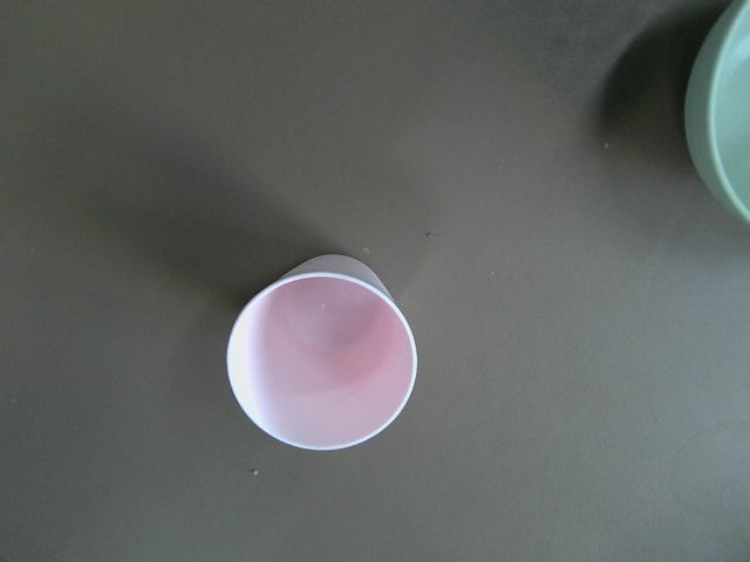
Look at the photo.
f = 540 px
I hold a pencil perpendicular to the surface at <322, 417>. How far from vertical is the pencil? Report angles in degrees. 71
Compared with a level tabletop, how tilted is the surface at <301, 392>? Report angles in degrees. 79
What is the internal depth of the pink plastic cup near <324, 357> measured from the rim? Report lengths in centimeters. 7.5
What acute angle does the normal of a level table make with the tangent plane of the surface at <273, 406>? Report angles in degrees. 20
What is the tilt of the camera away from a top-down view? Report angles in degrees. 15
